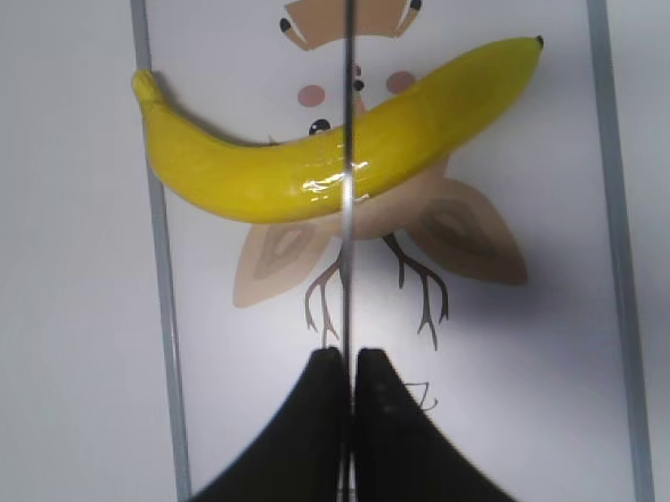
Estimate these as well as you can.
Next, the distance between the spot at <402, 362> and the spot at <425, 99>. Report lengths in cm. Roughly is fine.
12
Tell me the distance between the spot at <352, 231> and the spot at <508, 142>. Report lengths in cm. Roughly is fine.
8
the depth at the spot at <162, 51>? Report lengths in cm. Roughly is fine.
28
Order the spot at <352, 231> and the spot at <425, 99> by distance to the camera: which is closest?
spot at <425, 99>
